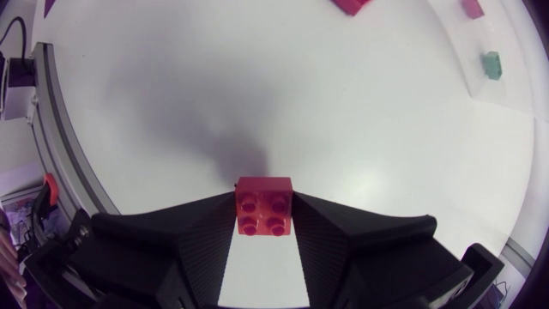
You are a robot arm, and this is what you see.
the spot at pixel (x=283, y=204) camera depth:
9.6cm
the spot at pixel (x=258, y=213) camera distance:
9.8cm
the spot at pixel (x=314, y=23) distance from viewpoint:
12.5cm
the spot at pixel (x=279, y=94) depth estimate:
13.6cm
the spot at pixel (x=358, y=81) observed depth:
13.2cm
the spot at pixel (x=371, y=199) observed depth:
14.7cm
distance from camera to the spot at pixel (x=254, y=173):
14.6cm
